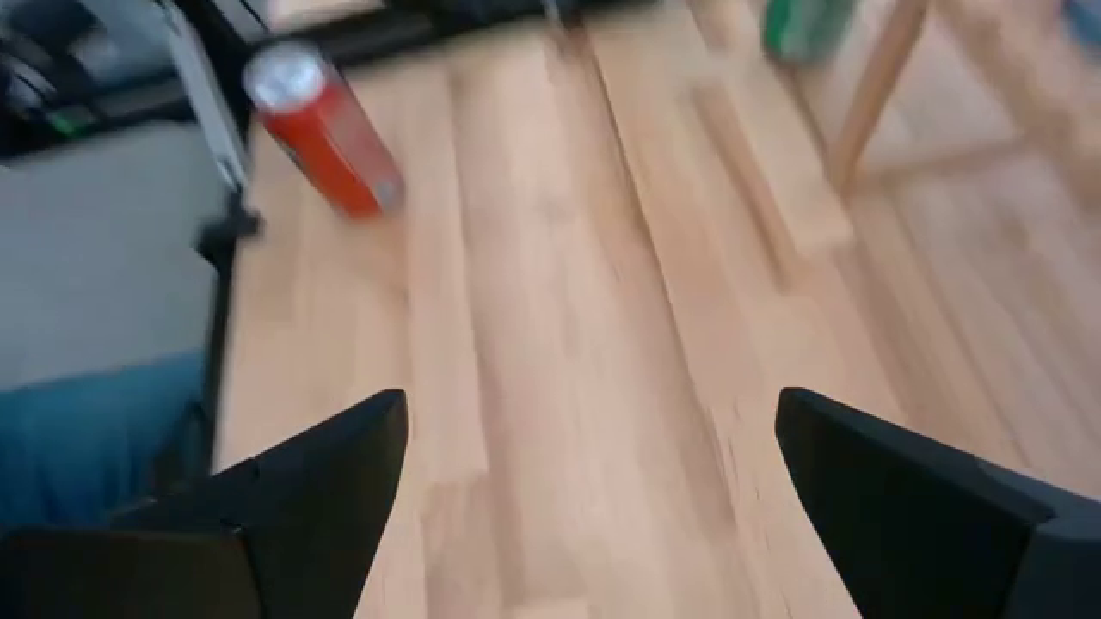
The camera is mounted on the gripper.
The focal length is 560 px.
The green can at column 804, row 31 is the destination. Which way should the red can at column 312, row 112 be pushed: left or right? right
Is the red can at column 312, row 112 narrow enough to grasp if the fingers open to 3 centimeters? no
